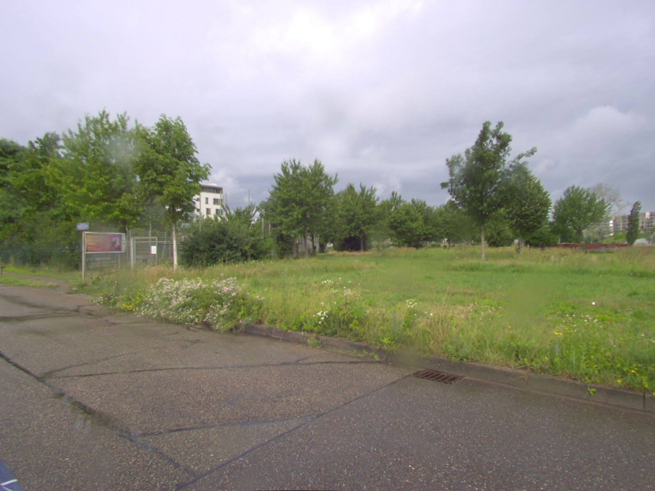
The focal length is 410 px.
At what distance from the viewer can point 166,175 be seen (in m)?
16.6

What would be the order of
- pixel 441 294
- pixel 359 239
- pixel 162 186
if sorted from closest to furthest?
1. pixel 441 294
2. pixel 162 186
3. pixel 359 239

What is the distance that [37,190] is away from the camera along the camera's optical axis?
35.8 m

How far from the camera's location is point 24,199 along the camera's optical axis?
1600 inches

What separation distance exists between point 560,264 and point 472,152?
39.6ft

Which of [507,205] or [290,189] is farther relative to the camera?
[290,189]

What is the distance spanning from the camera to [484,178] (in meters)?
27.2

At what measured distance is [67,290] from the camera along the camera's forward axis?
14348 mm

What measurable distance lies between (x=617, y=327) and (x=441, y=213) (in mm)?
76543

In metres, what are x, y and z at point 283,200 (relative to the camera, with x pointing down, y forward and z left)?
(-3.86, 35.81, 3.92)

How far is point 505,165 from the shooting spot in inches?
1052

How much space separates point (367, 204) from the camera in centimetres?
5233

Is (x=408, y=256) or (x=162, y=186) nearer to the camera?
(x=162, y=186)

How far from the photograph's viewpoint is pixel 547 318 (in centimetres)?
725

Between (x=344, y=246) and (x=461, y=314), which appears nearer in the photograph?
(x=461, y=314)

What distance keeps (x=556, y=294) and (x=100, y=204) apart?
72.0 ft

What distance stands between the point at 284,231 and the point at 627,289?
28.8 metres

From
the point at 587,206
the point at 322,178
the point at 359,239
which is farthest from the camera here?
the point at 359,239

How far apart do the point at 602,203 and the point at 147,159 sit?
48.6 metres

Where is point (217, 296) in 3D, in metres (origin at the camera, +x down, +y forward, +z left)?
(1.00, 8.19, 2.24)

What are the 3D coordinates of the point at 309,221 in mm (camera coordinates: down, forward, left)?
(-2174, 38252, 1754)

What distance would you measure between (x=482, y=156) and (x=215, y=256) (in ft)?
58.4

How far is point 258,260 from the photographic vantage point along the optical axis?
876 inches
